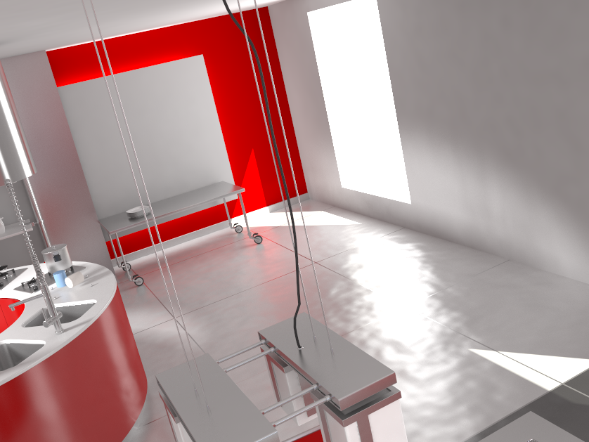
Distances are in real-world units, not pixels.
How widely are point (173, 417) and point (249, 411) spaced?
168 millimetres

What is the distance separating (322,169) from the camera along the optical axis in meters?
7.96

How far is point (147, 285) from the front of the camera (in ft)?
21.9

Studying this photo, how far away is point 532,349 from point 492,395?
543 millimetres

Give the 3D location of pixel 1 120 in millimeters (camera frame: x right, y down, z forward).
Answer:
(-2029, -697, 4290)

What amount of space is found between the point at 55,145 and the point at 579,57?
17.0 ft

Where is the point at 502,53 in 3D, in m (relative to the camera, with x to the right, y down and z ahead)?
(1.57, -1.26, 4.68)

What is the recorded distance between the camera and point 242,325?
5249 millimetres

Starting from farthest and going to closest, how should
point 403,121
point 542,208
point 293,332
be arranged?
point 403,121, point 542,208, point 293,332

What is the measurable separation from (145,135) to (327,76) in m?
2.23

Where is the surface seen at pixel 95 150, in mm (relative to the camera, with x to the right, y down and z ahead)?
(-2236, -789, 6959)

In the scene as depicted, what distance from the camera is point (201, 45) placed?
7582 mm

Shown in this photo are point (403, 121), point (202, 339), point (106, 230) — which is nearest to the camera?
point (202, 339)

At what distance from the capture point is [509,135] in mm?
4889

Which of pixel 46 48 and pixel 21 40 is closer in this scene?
pixel 21 40

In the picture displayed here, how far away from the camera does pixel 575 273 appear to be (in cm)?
474

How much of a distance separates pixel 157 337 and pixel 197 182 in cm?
262

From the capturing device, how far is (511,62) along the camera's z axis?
15.2 feet

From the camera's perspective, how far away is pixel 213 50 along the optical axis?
7.66 m

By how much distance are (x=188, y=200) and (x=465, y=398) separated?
420 centimetres

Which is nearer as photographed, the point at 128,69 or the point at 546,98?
the point at 546,98

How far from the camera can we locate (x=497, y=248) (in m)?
5.44

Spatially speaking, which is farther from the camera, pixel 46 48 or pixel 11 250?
pixel 11 250
